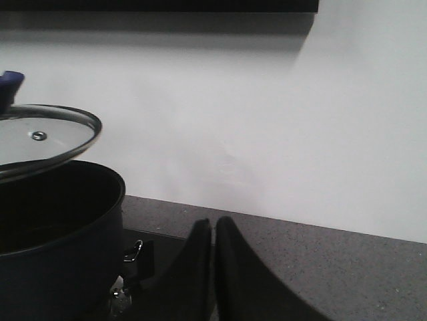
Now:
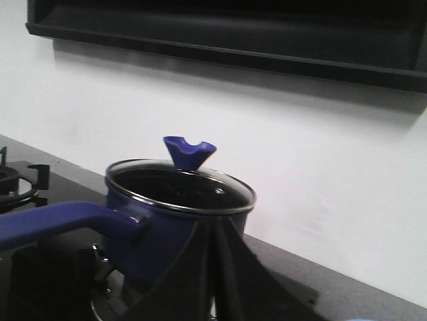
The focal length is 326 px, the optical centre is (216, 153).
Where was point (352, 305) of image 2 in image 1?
[269, 251]
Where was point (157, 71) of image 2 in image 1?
[0, 31]
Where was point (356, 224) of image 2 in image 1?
[263, 165]
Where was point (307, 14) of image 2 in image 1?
out of view
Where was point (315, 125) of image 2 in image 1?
[202, 68]
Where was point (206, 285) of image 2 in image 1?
on the gripper
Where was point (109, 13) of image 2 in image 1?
out of view
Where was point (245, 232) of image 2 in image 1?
[158, 198]
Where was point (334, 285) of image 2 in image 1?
[251, 233]
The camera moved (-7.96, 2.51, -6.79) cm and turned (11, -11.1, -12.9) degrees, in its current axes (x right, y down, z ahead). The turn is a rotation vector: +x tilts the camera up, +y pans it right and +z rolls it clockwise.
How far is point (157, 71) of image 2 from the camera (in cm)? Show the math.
Same point in image 1: (0, 31)
Lens distortion: small
Without the rotation = (0, 31) rotated by (-11, 11.1, 12.9) degrees = (111, 74)
Disparity in x = 111 - 157 = -46 px
Pixels from centre = 111 - 216 = -105 px
Depth = (focal length * move right - pixels from centre * move ahead) / disparity = (326 * (-7.96) - (-105) * (-6.79)) / (-46) = (-2594.96 - 712.95) / (-46) = -3307.91 / (-46) = 71.9 cm
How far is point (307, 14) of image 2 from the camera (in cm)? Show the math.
Same point in image 1: out of view, so can't triangulate
Estimated depth ~ 52.6 cm
